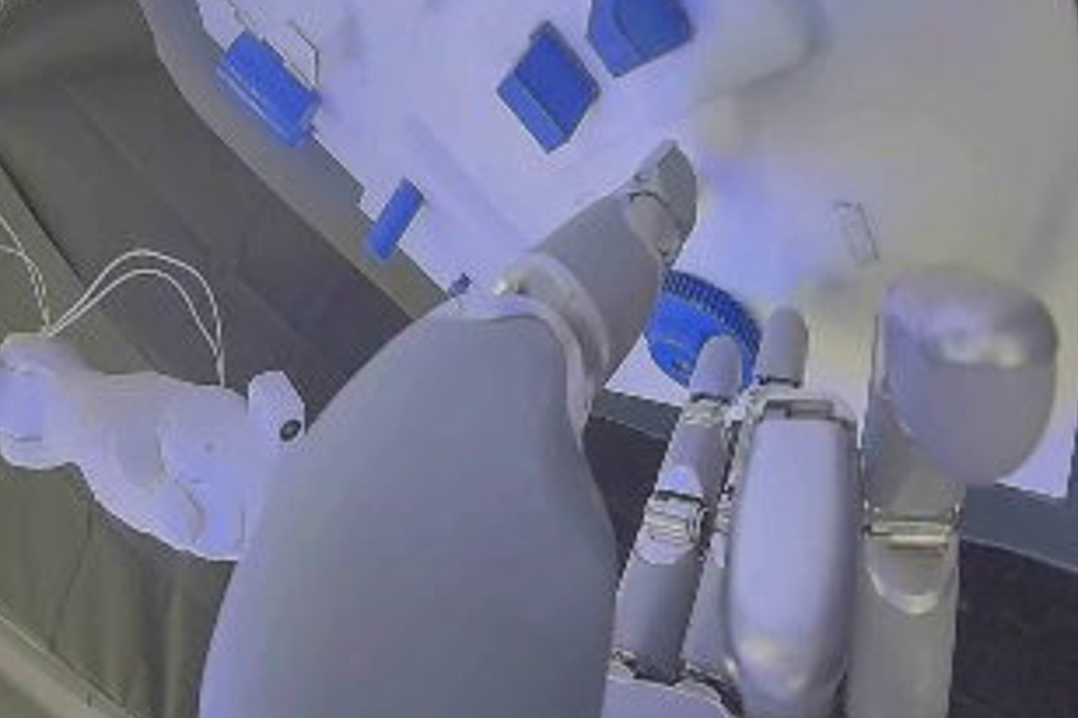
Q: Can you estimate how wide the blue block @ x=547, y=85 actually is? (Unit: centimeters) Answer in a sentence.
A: I'd say 2.0 cm.
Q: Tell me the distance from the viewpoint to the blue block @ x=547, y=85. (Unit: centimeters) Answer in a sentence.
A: The depth is 11.2 cm.
